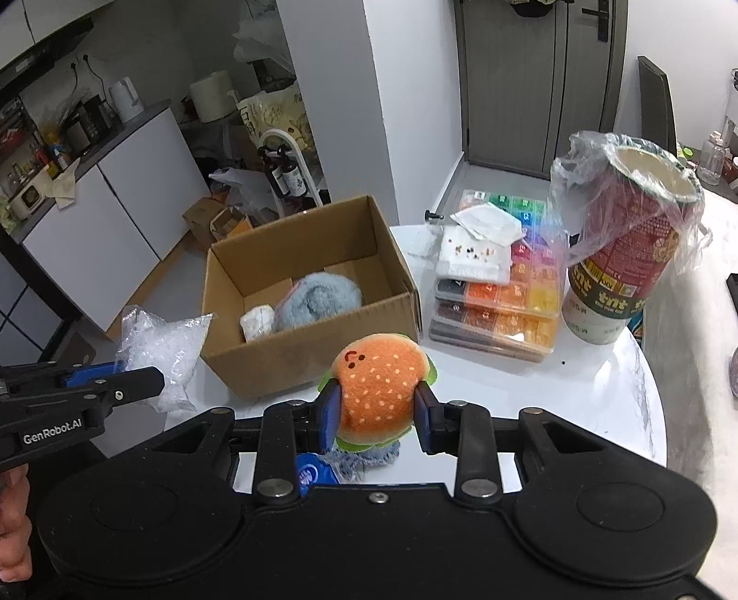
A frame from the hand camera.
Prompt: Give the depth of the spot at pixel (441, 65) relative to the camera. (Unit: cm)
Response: Approximately 117.0 centimetres.

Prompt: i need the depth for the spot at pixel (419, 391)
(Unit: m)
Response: Approximately 0.126 metres.

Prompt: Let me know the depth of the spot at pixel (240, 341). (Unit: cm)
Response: It's roughly 38.5 centimetres from the lens.

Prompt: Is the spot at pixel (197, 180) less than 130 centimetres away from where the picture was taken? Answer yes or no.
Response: No

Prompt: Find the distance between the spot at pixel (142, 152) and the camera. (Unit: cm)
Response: Depth: 130.2 centimetres.

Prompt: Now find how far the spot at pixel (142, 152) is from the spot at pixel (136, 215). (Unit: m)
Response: About 0.312 metres, straight-line.

